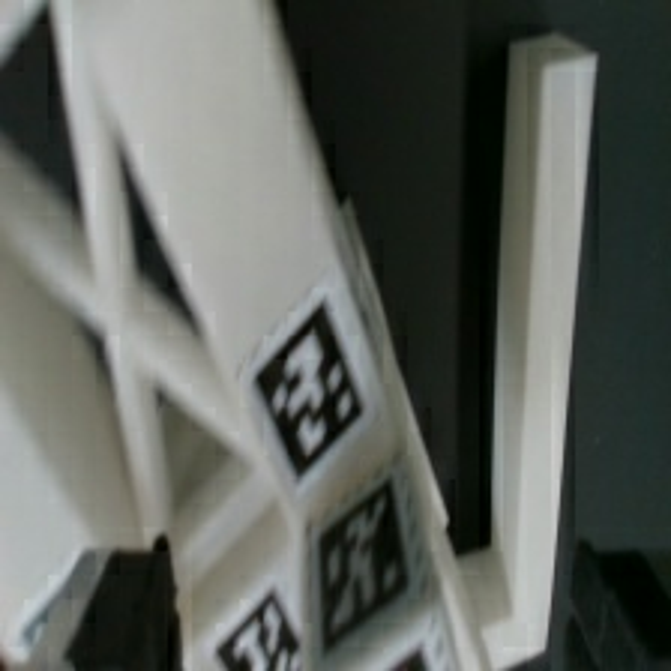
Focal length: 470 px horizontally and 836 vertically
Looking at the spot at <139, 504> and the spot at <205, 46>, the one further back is the spot at <139, 504>.
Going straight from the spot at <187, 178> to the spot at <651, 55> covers 0.20 metres.
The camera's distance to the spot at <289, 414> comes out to 0.11 metres.
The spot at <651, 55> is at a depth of 0.21 metres.
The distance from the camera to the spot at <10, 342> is 0.11 metres.
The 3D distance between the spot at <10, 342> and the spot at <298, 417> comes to 0.07 metres.
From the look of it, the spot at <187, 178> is 0.10 metres from the camera.
